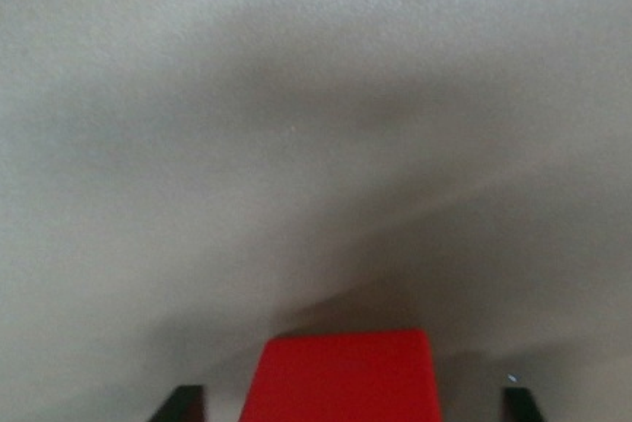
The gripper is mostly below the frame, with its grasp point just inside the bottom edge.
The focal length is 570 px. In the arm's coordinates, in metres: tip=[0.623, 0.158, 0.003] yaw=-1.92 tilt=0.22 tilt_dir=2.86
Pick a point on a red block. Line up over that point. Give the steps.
Red block: at (340, 419)
Spot straight below the gripper: (354, 405)
Offset right in the image ≈ -0.002 m
Offset up in the image ≈ 0.014 m, ignoring height (the point only appears below the landing spot because of the viewpoint)
Image right, in the arm's axes = (cos(yaw), sin(yaw)) = (cos(-1.92), sin(-1.92)) = (-0.342, -0.940)
Image up, in the arm's axes = (-sin(yaw), cos(yaw)) = (0.940, -0.342)
Move = offset right × image right + offset up × image up = -0.002 × (-0.342, -0.940) + 0.014 × (0.940, -0.342) = (0.014, -0.003) m
Goal = tip + move = (0.623, 0.158) + (0.014, -0.003) = (0.637, 0.155) m
Distance to move = √(0.014² + (-0.003)²) = 0.014 m
Lined up to begin with (within 0.02 m)? 0.014 < 0.02, so yes
